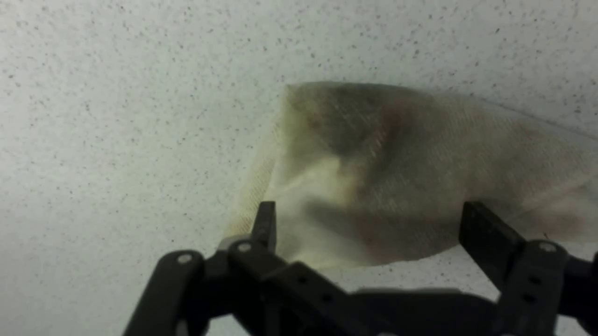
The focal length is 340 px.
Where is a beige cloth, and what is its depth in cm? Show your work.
Position in the image: (379, 153)
Edge pixels: (412, 90), (412, 259)
Size in pixels = 259 - 90 = 169 px
Physical size ≈ 9.4 cm
Depth = focal length * physical size / size in pixels = 340 * 9.4 / 169 = 18.9 cm
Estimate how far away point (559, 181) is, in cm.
16.9
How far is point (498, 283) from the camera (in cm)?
13.2
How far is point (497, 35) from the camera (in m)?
0.171
